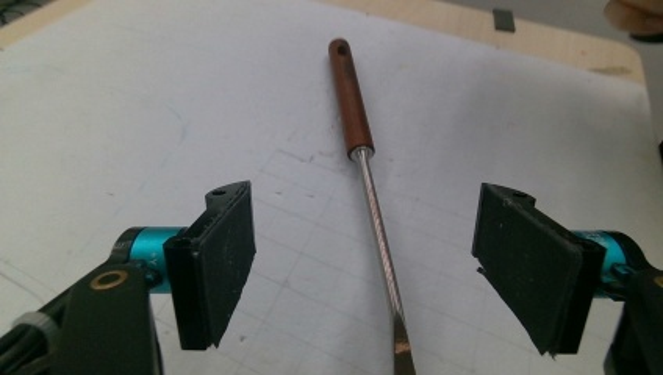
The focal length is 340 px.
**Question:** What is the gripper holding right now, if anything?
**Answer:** Nothing, its jaws are open

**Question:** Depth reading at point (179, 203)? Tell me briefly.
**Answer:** About 199 mm from the camera.

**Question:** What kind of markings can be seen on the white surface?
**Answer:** Faint grid lines

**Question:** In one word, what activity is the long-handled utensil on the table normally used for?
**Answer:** Cooking

